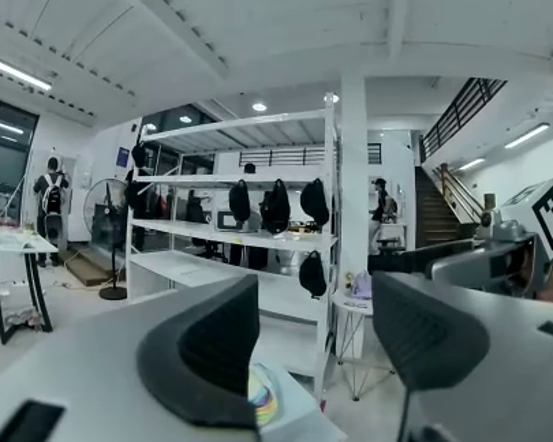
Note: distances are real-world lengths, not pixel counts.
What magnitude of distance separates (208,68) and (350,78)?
1.57 meters

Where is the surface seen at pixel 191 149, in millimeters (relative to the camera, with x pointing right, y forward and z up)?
(-1018, 2279, 804)

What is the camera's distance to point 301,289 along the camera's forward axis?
160.3 cm

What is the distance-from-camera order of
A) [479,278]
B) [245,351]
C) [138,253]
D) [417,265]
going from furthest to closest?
[138,253], [417,265], [479,278], [245,351]

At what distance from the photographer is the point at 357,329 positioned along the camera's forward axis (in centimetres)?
151.5

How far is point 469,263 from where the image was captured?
0.14m

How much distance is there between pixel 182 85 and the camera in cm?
247.4

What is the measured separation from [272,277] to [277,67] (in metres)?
2.19

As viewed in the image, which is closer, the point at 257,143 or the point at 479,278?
the point at 479,278

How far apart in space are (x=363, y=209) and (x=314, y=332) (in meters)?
1.15

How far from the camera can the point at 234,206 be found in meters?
1.35

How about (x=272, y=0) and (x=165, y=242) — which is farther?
(x=165, y=242)

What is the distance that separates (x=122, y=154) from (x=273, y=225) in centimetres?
534.9

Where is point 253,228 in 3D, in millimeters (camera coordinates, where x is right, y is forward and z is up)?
(-187, 1690, -62)

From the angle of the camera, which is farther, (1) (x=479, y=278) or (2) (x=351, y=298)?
(2) (x=351, y=298)

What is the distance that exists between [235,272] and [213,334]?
6.461 feet

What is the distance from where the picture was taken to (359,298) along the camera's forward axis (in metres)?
1.25

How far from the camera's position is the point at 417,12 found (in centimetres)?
88.9

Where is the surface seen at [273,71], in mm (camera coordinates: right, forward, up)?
(-84, 1912, 1646)

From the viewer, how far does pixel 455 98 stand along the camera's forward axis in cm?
316.0

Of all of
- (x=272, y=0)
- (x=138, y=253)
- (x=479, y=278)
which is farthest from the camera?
(x=138, y=253)

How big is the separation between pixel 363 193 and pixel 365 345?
132.6 centimetres

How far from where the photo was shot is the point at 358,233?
1.49m
